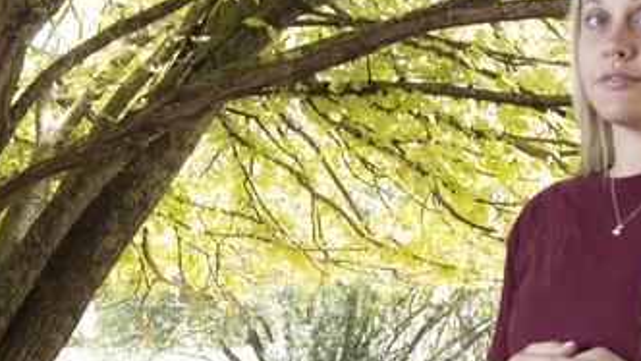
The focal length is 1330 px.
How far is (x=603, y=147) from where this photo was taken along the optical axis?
4.79 ft

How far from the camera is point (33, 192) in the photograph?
5413 millimetres

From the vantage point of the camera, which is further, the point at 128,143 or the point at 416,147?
the point at 416,147

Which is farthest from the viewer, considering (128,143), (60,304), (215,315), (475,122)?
(215,315)

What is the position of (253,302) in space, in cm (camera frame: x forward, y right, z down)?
(1681, -84, 154)

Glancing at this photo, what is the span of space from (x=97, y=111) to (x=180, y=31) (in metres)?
0.56

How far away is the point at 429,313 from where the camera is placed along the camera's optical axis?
1878 cm

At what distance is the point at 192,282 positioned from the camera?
870cm

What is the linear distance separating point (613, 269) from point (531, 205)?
0.24 meters

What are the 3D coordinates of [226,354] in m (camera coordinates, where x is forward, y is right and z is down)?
(19.54, -1.37, 2.55)

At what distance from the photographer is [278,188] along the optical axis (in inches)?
321

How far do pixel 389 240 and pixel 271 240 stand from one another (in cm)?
68

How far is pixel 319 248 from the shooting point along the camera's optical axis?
7422 mm

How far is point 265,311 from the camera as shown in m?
18.4

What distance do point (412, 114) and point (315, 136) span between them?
95.3 inches

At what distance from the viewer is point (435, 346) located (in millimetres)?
19109

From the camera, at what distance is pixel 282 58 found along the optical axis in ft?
11.8

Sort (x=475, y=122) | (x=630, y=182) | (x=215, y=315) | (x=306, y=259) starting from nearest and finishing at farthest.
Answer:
(x=630, y=182)
(x=475, y=122)
(x=306, y=259)
(x=215, y=315)

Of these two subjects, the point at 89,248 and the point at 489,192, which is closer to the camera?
the point at 89,248

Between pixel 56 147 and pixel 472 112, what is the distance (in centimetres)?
203

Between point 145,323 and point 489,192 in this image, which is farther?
point 145,323

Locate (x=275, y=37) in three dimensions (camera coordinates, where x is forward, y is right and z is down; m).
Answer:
(4.35, -0.15, -0.46)

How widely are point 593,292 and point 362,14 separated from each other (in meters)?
3.97
